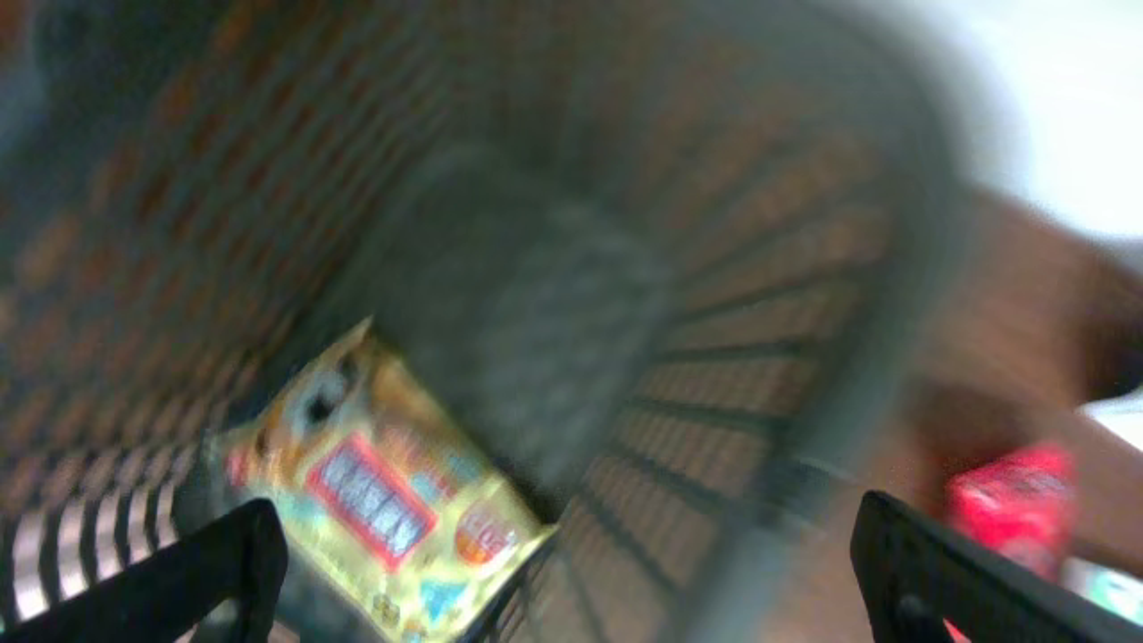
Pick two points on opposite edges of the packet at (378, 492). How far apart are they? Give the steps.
Actual size: about 19.6 cm
Edges: (284, 387), (483, 610)
Size in the image = sqrt((483 - 284)^2 + (610 - 387)^2) = 299 px
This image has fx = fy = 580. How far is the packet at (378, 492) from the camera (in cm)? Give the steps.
Depth = focal length * actual size / size in the image = 580 * 19.6 / 299 = 38.0 cm
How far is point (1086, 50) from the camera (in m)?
0.378
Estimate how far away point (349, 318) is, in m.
0.415
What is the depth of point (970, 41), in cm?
41.6
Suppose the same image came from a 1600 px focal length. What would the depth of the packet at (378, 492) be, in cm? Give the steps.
Depth = focal length * actual size / size in the image = 1600 * 19.6 / 299 = 104.9 cm
